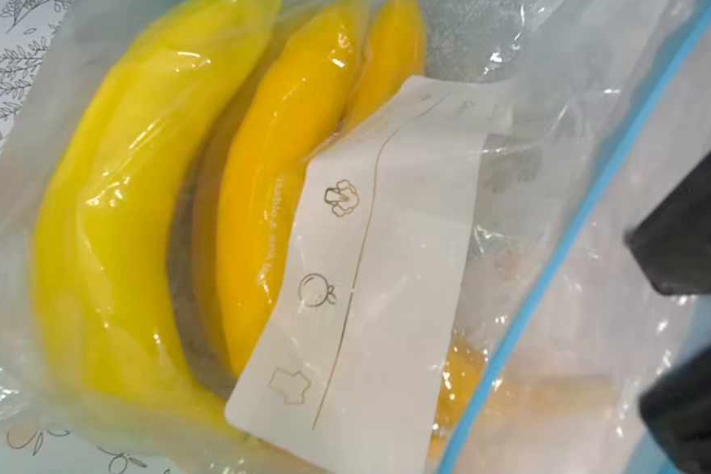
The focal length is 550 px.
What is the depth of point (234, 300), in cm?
16.5
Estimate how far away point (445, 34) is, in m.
0.285
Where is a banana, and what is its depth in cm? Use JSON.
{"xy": [107, 213], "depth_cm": 15.9}
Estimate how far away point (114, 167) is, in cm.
16.2
